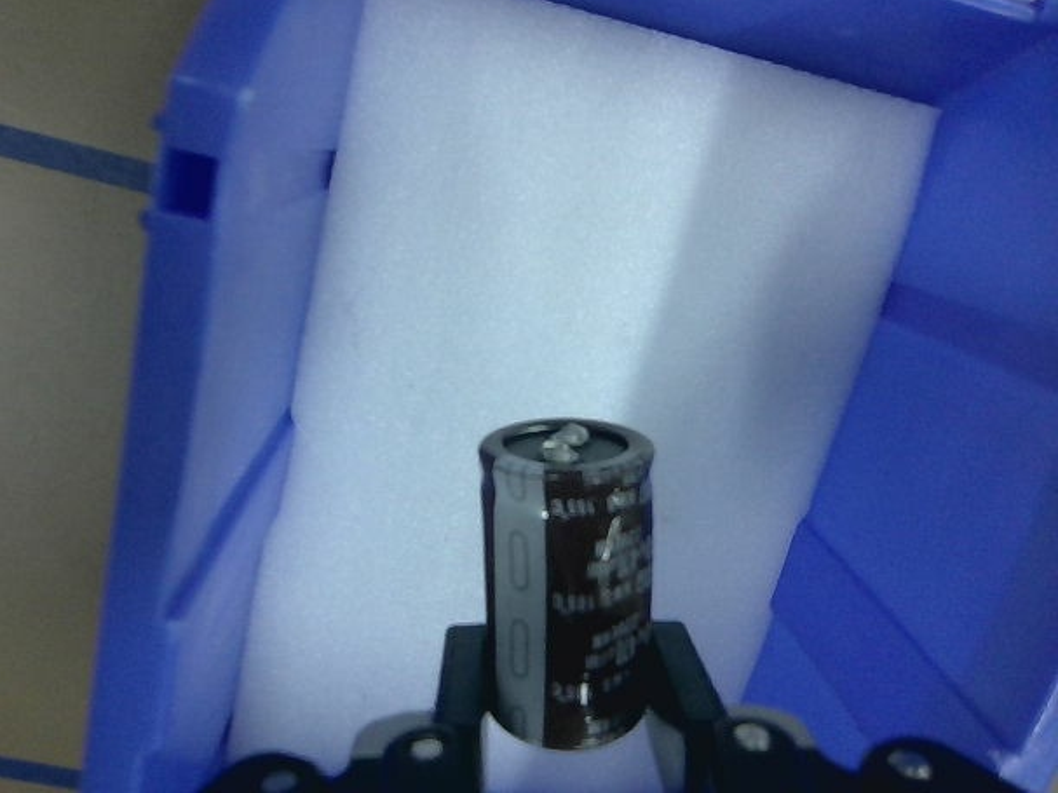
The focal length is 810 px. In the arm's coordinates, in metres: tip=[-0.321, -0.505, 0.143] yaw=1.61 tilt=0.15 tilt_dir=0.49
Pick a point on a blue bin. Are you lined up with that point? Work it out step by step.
Blue bin: pixel (220, 481)
Spot straight below the gripper: (565, 672)
Error right in the picture ≈ -0.076 m
Error up in the picture ≈ 0.026 m
Picture right, in the arm's axes = (cos(yaw), sin(yaw)) = (cos(1.61), sin(1.61)) = (-0.039, 0.999)
Picture up, in the arm's axes = (-sin(yaw), cos(yaw)) = (-0.999, -0.039)
Move = error right · picture right + error up · picture up = -0.076 · (-0.039, 0.999) + 0.026 · (-0.999, -0.039) = (-0.023, -0.077) m
Goal = tip + move = (-0.321, -0.505) + (-0.023, -0.077) = (-0.344, -0.582) m
Length of the move = √((-0.023)² + (-0.077)²) = 0.080 m
Lined up (within 0.02 m)? 0.080 ≥ 0.02, so no
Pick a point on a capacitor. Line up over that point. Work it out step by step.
Capacitor: pixel (574, 584)
Spot straight below the gripper: (565, 672)
Error right in the picture ≈ -0.002 m
Error up in the picture ≈ 0.031 m
Picture right, in the arm's axes = (cos(yaw), sin(yaw)) = (cos(1.61), sin(1.61)) = (-0.039, 0.999)
Picture up, in the arm's axes = (-sin(yaw), cos(yaw)) = (-0.999, -0.039)
Move = error right · picture right + error up · picture up = -0.002 · (-0.039, 0.999) + 0.031 · (-0.999, -0.039) = (-0.031, -0.003) m
Goal = tip + move = (-0.321, -0.505) + (-0.031, -0.003) = (-0.352, -0.508) m
Length of the move = √((-0.031)² + (-0.003)²) = 0.031 m
Lined up already (within 0.02 m)? 0.031 ≥ 0.02, so no
